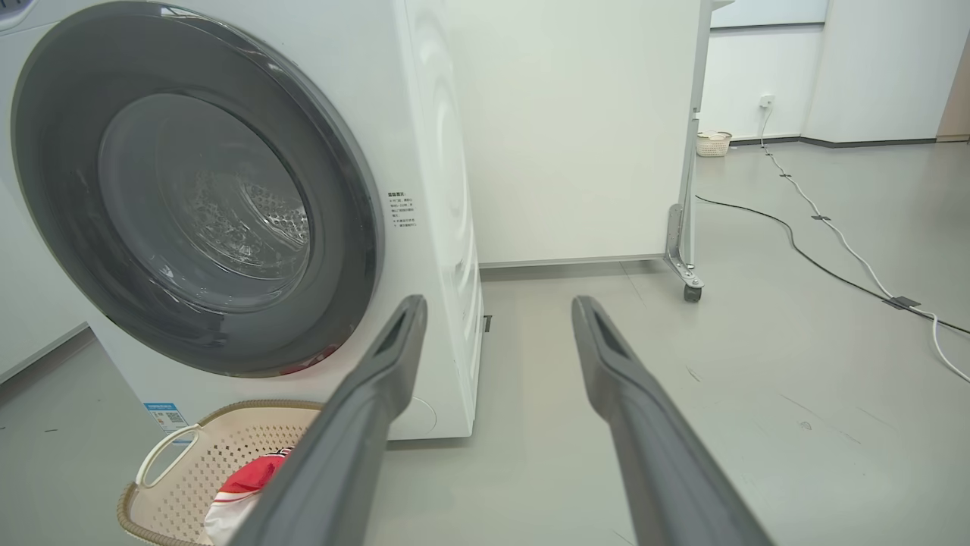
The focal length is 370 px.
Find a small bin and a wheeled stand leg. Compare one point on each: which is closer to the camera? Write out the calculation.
Small bin: at (254, 427), depth ≈ 65.2 cm
Wheeled stand leg: at (675, 221), depth ≈ 107.4 cm
Comparison: 65.2 < 107.4
Answer: small bin
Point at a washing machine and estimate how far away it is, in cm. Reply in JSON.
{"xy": [233, 160], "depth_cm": 46.6}
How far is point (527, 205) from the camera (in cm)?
109.6
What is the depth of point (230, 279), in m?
0.589
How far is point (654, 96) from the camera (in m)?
0.886
